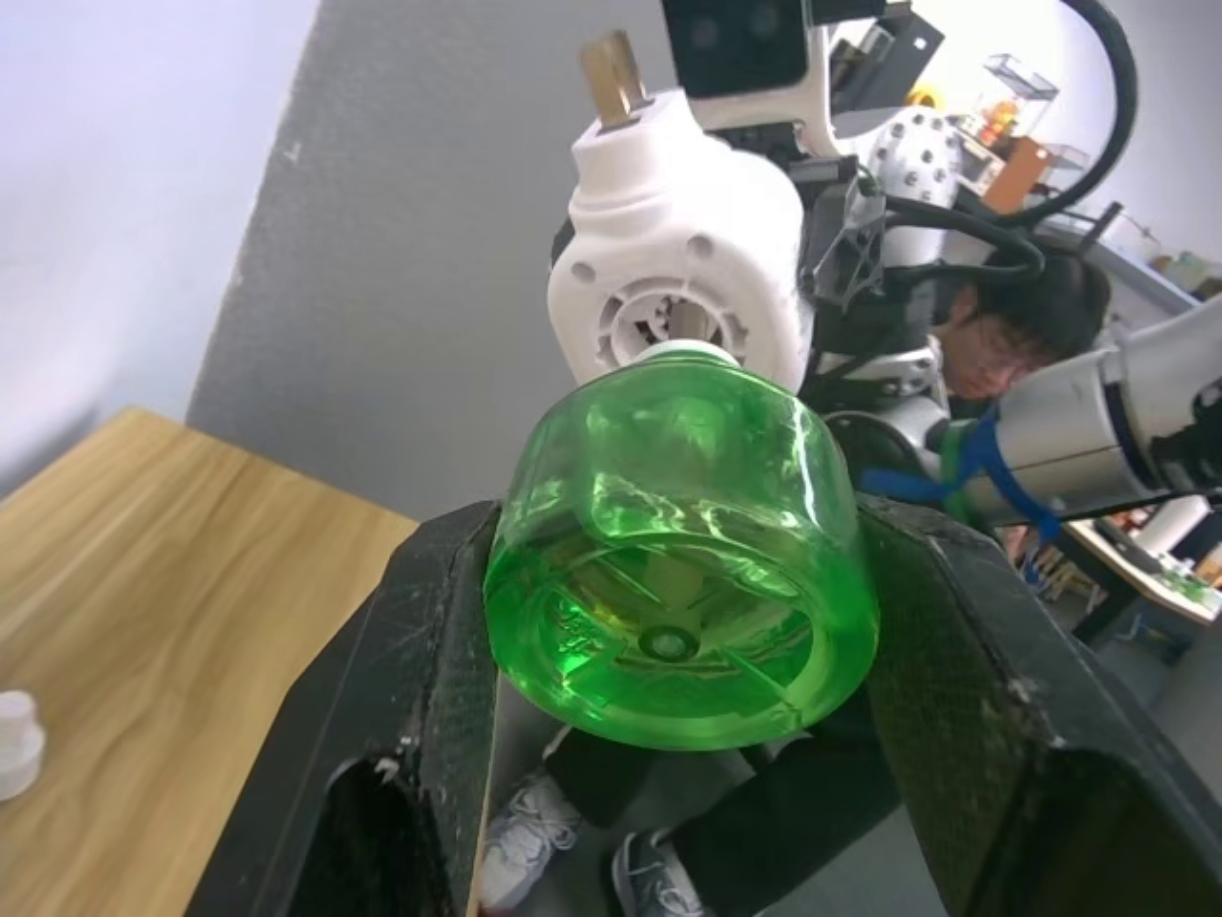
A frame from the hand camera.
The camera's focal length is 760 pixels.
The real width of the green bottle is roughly 4.2 centimetres.
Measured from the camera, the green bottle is 8.4 centimetres away.
